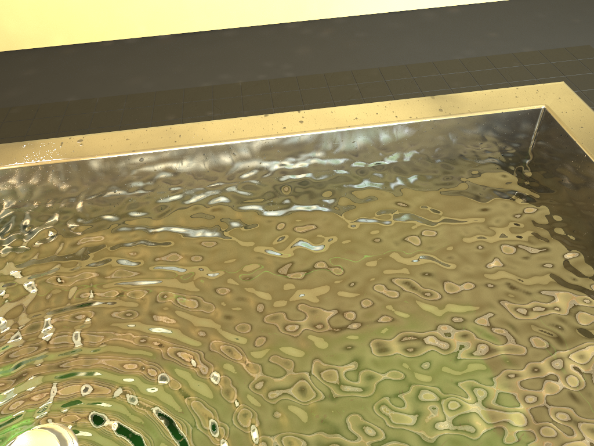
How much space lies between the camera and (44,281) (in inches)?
39.7

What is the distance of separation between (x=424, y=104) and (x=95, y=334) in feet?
2.81

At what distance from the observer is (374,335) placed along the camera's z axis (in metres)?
0.88

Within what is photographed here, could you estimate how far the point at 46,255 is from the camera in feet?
3.49

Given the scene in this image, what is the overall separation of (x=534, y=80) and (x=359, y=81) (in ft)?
3.00

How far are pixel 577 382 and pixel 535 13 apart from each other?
3141 mm

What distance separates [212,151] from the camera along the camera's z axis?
1.14 metres

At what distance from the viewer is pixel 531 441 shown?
74 centimetres

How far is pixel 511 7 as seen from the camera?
3392 mm

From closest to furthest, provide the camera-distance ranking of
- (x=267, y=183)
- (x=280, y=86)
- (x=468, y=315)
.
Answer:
(x=468, y=315), (x=267, y=183), (x=280, y=86)

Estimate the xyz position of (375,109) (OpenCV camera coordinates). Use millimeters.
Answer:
(182, -245, 1192)

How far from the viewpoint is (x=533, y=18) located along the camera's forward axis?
325cm

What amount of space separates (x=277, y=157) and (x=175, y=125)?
0.25m

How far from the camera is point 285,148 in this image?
45.6 inches

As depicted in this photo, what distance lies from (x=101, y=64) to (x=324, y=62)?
1341 mm

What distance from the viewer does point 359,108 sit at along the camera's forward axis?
120cm

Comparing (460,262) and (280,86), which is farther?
(280,86)

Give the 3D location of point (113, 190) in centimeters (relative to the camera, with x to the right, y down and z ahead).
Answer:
(-42, -6, 118)

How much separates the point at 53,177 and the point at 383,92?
6.31ft

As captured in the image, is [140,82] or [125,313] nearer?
[125,313]

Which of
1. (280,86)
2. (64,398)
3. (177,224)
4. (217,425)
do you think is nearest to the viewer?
(217,425)

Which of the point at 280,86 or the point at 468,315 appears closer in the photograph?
the point at 468,315

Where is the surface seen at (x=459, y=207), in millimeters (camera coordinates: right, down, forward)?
(349, -16, 1103)
